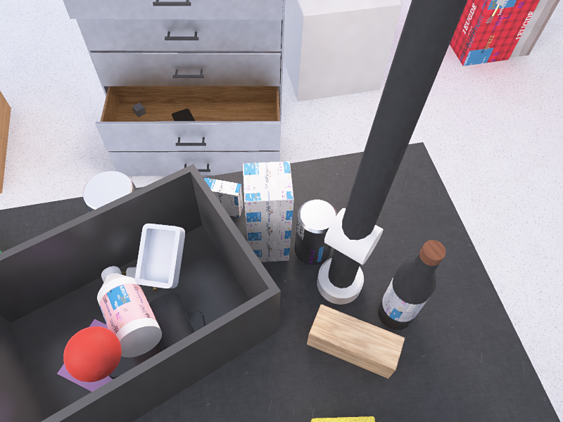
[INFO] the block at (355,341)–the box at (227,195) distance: 34 cm.
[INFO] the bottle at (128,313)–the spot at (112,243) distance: 15 cm.
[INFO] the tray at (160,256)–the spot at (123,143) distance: 109 cm.
